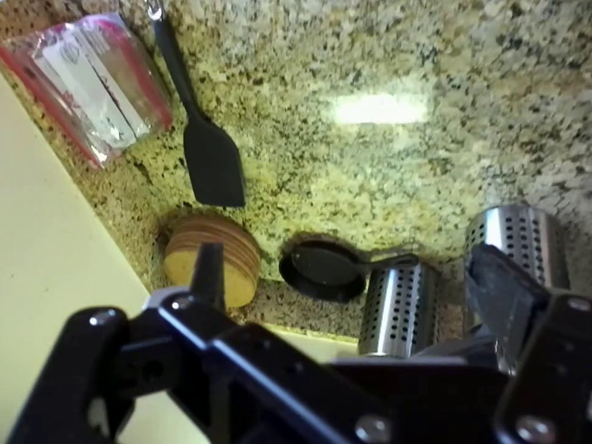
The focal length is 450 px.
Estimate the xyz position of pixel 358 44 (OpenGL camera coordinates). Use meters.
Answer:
(0.070, 0.200, -0.517)

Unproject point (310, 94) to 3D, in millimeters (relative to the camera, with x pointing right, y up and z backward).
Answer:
(18, 163, -580)

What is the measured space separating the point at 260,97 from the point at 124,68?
7.04 inches

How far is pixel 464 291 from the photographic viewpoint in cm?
79.8

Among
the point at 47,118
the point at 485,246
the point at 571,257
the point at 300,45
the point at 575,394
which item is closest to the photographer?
the point at 575,394

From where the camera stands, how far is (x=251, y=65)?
0.57 m

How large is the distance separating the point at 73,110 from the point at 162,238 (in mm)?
360

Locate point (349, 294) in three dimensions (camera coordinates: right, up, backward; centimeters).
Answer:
(9.8, -13.6, -85.5)

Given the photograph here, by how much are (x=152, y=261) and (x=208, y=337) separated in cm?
81.8

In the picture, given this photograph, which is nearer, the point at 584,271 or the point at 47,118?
the point at 47,118

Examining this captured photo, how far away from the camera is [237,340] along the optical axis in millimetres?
93

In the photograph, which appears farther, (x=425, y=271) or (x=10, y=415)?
(x=425, y=271)

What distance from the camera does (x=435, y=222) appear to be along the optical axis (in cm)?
69.4

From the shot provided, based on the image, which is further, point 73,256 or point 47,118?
point 73,256

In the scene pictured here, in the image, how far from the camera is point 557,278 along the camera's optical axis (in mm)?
564

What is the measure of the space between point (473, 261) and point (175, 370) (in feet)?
0.35

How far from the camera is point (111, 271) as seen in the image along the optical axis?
30.93 inches

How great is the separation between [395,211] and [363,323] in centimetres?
19.2

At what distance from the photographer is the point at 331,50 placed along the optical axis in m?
0.53

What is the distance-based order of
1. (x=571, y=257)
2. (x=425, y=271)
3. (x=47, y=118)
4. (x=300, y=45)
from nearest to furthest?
(x=300, y=45)
(x=47, y=118)
(x=571, y=257)
(x=425, y=271)

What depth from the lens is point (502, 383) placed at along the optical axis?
0.09 meters

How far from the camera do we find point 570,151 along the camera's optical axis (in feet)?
1.82

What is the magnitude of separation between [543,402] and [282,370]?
44mm
